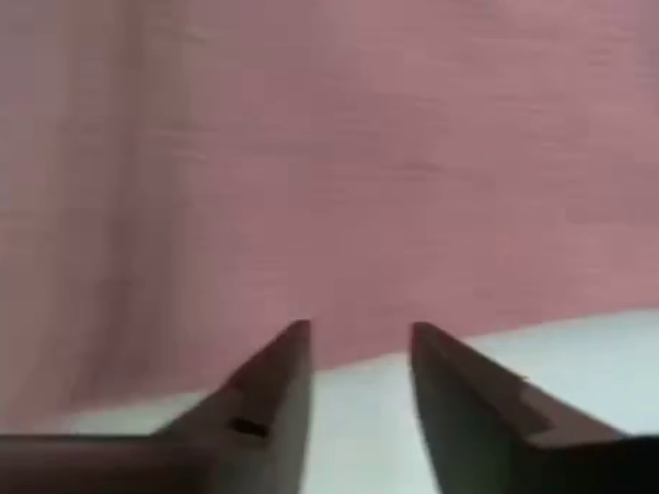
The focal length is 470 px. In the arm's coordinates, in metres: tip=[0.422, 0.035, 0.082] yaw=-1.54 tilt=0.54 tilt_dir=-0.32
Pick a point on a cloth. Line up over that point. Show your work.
Cloth: at (334, 189)
Spot straight below the gripper: (303, 337)
Offset right in the image ≈ 0.013 m
Offset up in the image ≈ 0.059 m
Image right, in the arm's axes = (cos(yaw), sin(yaw)) = (cos(-1.54), sin(-1.54)) = (0.031, -1.000)
Image up, in the arm's axes = (-sin(yaw), cos(yaw)) = (1.000, 0.031)
Move = offset right × image right + offset up × image up = 0.013 × (0.031, -1.000) + 0.059 × (1.000, 0.031) = (0.059, -0.011) m
Goal = tip + move = (0.422, 0.035) + (0.059, -0.011) = (0.481, 0.024) m
Distance to move = √(0.059² + (-0.011)²) = 0.060 m
Already lined up (within 0.02 m)? 0.060 ≥ 0.02, so no
